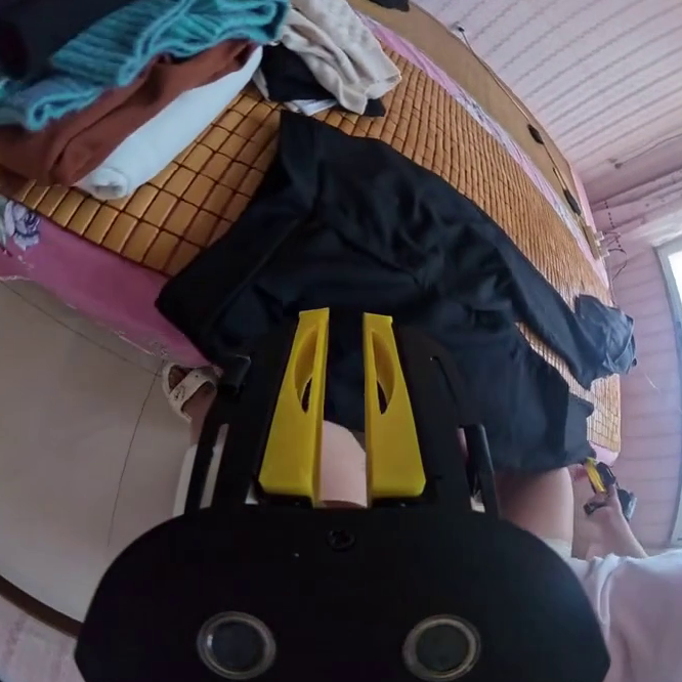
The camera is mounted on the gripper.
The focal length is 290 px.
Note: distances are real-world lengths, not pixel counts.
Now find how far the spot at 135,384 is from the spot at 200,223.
Approximately 620mm
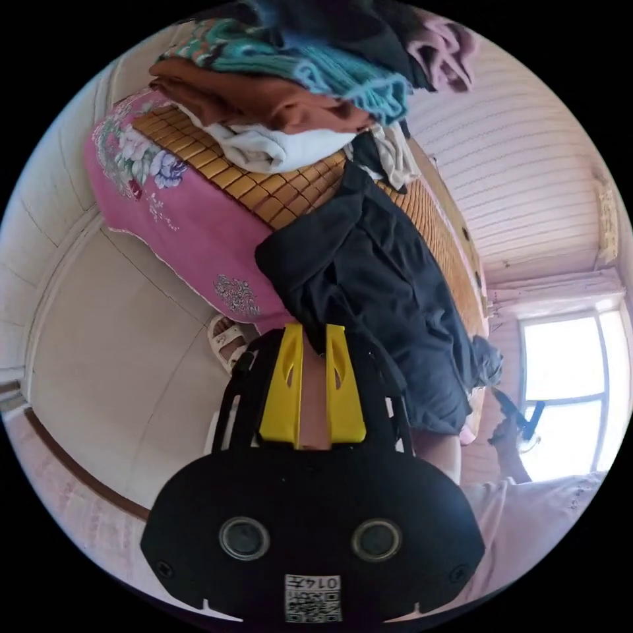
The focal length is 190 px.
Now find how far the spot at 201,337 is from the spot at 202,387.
Approximately 194mm
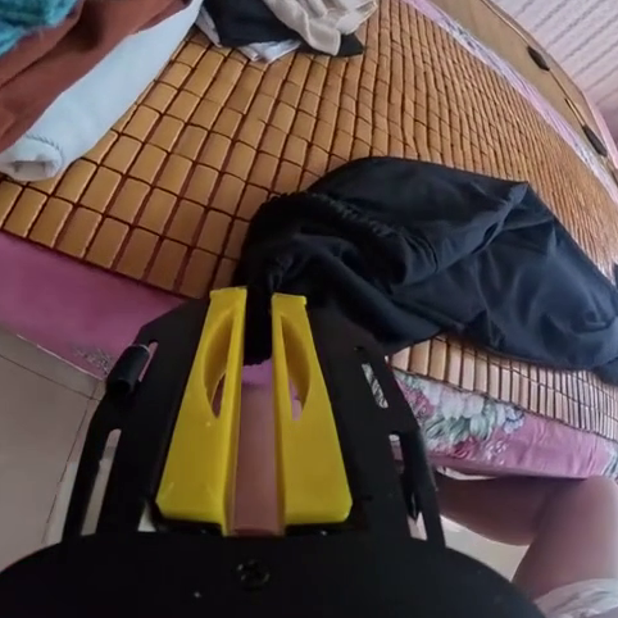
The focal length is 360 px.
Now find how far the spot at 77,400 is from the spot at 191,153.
Approximately 634mm
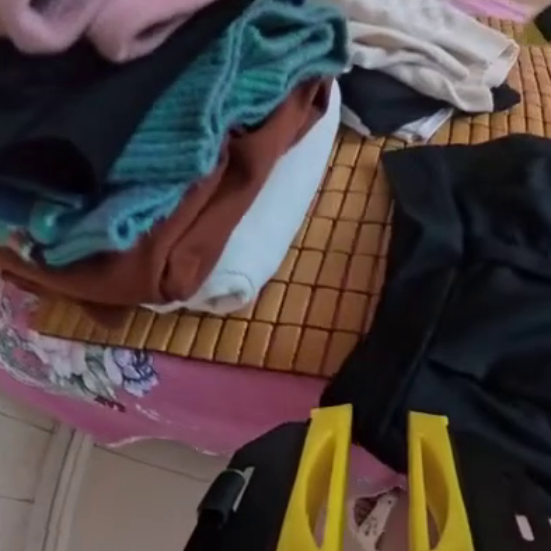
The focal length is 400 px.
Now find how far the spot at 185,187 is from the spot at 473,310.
Approximately 227mm
